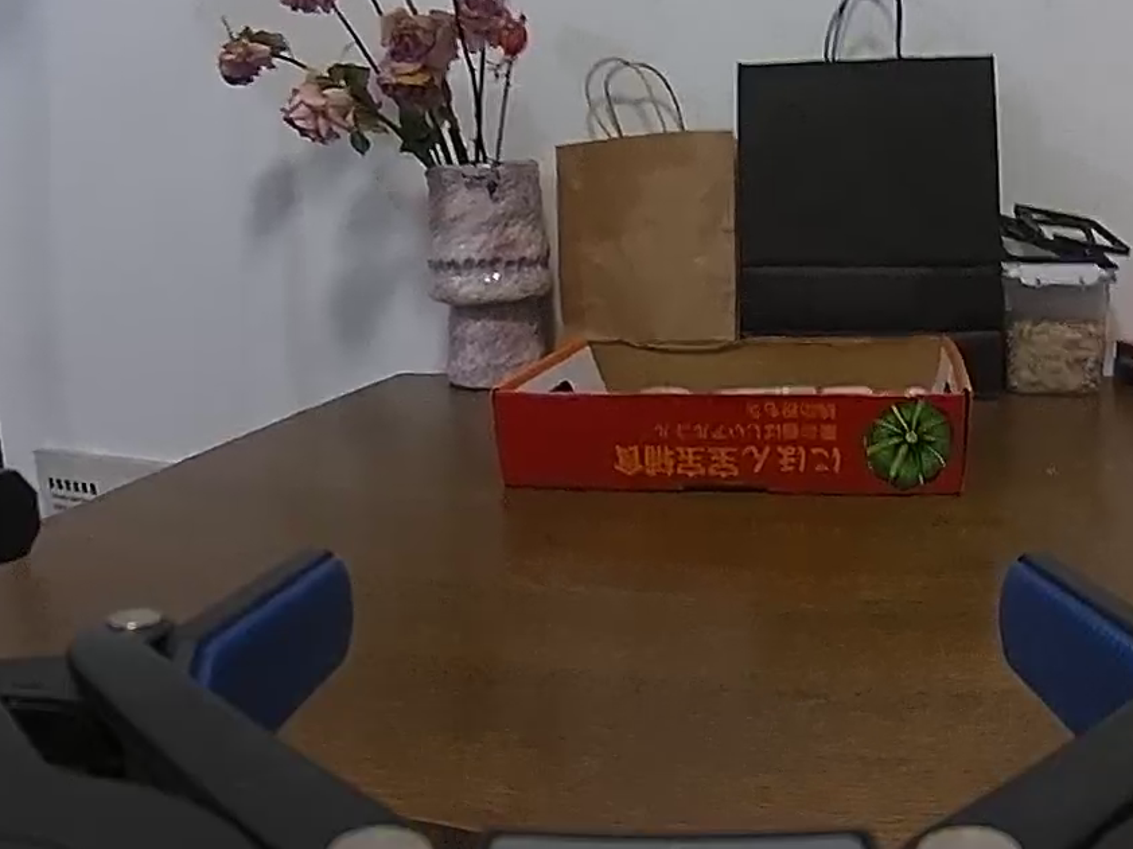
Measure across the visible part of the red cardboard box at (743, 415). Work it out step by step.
Actual span ~ 32.5 cm
Edges: (494, 415), (966, 415)
Span in pixels = 966 - 494 = 472 px
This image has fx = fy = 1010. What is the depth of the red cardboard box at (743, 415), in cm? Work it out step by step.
Distance from the camera = focal length * actual span / span in pixels = 1010 * 32.5 / 472 = 69.5 cm
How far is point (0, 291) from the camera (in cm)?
139.6
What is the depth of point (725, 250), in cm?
101.0
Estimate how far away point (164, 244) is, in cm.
128.9
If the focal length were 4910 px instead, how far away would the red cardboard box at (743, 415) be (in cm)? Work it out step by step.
Distance from the camera = focal length * actual span / span in pixels = 4910 * 32.5 / 472 = 338.1 cm
